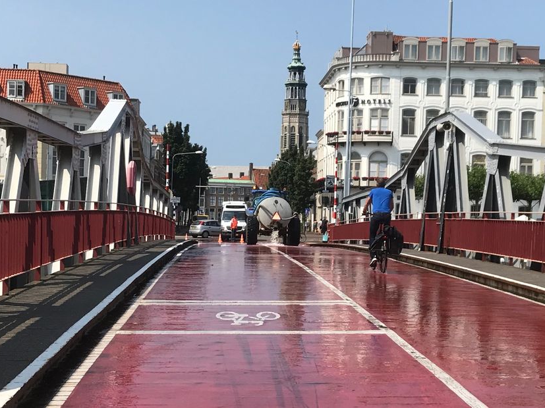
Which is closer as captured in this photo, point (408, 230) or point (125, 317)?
point (125, 317)

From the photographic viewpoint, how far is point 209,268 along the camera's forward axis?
64.2 ft

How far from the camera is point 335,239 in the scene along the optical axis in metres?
48.0

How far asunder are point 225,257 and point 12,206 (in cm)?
1163

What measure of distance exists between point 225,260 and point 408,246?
337 inches

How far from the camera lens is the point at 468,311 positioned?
12.2 meters

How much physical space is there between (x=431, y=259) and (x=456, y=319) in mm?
9822

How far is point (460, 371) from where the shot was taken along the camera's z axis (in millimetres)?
7839

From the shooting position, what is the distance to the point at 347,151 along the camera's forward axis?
2408 inches

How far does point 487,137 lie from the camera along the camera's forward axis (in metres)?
21.2

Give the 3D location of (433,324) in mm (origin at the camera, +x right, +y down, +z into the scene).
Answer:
(1868, 1405, 10782)

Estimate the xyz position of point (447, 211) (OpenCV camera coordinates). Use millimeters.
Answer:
(4834, 209, 25584)

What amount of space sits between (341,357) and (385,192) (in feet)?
36.6

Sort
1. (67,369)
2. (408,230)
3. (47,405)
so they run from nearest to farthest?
(47,405), (67,369), (408,230)

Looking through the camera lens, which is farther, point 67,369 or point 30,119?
point 30,119

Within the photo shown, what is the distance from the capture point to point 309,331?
1008 cm

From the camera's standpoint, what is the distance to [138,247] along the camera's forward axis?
24225 mm

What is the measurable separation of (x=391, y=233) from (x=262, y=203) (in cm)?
2067

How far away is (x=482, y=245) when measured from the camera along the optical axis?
21115 mm

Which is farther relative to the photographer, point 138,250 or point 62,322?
point 138,250

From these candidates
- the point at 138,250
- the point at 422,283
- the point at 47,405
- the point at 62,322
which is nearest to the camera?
the point at 47,405

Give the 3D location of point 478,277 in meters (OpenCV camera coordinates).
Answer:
(3.77, 1.35, 16.98)

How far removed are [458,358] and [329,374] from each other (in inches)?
58.4
